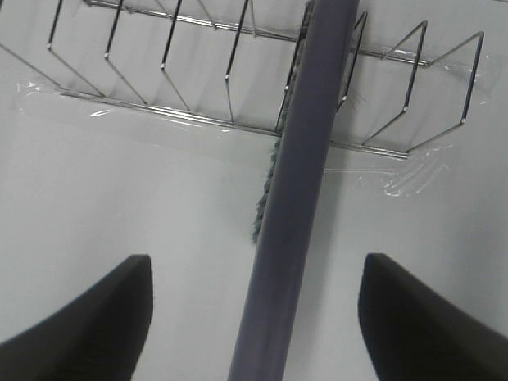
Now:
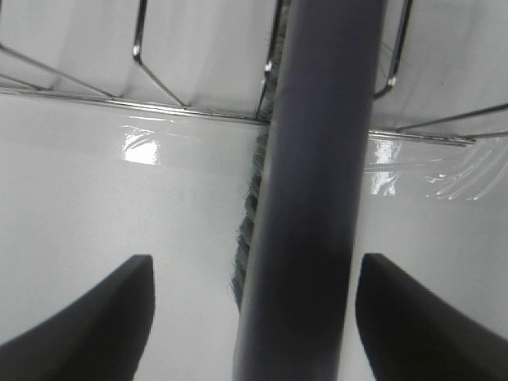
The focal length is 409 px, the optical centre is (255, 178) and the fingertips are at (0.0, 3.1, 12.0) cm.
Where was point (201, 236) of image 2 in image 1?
[233, 206]
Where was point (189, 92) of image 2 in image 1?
[235, 113]
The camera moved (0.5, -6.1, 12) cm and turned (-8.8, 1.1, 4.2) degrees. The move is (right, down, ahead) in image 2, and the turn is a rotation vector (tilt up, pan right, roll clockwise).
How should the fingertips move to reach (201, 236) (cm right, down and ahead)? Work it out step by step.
In image 1: (233, 206)
Lens distortion: small
With the camera's turn undone = (233, 206) rotated by (8.8, -1.1, -4.2) degrees = (225, 145)
Shift in y = 145 - 236 = -91 px
Pixels from centre = 145 - 178 = -33 px
Depth = (focal length × move down - pixels from centre × move ahead) / shift = (409 × (-6.1) - (-33) × 12) / (-91) = (-2494.9 - (-396)) / (-91) = -2098.9 / (-91) = 23.1 cm
Right of the camera = (x - centre x) × depth / focal length = (201 - 255) × 23.1 / 409 = -3.0 cm
Down from the camera = (y - centre y) × depth / focal length = (236 - 178) × 23.1 / 409 = 3.3 cm
Offset = (right, down, depth) - fingertips = (-3.0, 3.3, 23.1) - (0.0, 3.1, 12.0) = (-3.0, 0.2, 11.1) cm
Between the fingers? no
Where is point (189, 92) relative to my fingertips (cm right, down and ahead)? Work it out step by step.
In image 1: (235, 113)
Lens distortion: small
With the camera's turn undone = (235, 113) rotated by (8.8, -1.1, -4.2) degrees = (219, 48)
Shift in y = 48 - 92 = -44 px
Pixels from centre = 48 - 178 = -130 px
Depth = (focal length × move down - pixels from centre × move ahead) / shift = (409 × (-6.1) - (-130) × 12) / (-44) = (-2494.9 - (-1560)) / (-44) = -934.9 / (-44) = 21.2 cm
Right of the camera = (x - centre x) × depth / focal length = (189 - 255) × 21.2 / 409 = -3.4 cm
Down from the camera = (y - centre y) × depth / focal length = (92 - 178) × 21.2 / 409 = -4.5 cm
Offset = (right, down, depth) - fingertips = (-3.4, -4.5, 21.2) - (0.0, 3.1, 12.0) = (-3.4, -7.6, 9.2) cm
Between the fingers? no
